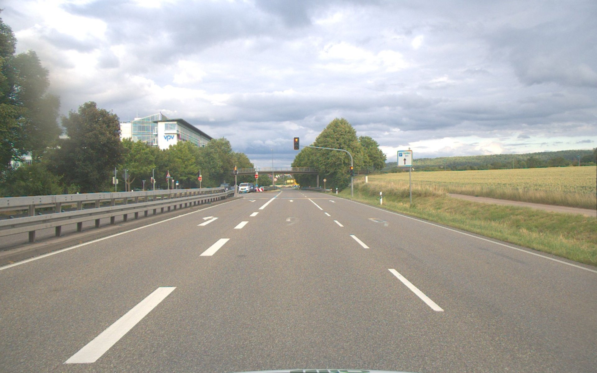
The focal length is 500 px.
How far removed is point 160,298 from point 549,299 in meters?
5.15

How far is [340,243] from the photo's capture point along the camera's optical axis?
12.7 metres

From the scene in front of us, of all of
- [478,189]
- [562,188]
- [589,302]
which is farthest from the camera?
[478,189]

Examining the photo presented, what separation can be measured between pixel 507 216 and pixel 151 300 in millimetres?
19756

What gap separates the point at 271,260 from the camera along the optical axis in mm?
9841

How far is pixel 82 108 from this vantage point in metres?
46.7

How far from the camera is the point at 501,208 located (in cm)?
2491

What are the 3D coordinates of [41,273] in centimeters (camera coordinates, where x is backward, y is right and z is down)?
(-837, -437, 144)

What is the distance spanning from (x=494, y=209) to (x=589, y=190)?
18.4 ft

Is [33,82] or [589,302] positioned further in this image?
[33,82]

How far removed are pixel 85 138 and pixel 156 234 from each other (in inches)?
1468

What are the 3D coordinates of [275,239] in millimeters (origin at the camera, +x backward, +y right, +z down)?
(-13652, -773, 1446)

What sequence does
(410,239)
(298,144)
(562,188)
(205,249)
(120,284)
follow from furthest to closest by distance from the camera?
(298,144)
(562,188)
(410,239)
(205,249)
(120,284)

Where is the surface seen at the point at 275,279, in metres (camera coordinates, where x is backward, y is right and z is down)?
(-7.82, -0.44, 1.43)

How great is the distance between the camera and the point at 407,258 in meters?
10.3

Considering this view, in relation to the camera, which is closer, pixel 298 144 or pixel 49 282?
pixel 49 282

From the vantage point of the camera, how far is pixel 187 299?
21.5ft

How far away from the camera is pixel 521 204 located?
89.9 ft

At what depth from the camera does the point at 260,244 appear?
40.7 ft

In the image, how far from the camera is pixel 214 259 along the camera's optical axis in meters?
9.93

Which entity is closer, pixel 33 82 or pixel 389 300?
pixel 389 300

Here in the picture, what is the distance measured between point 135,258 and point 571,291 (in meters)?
7.77

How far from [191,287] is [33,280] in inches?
105
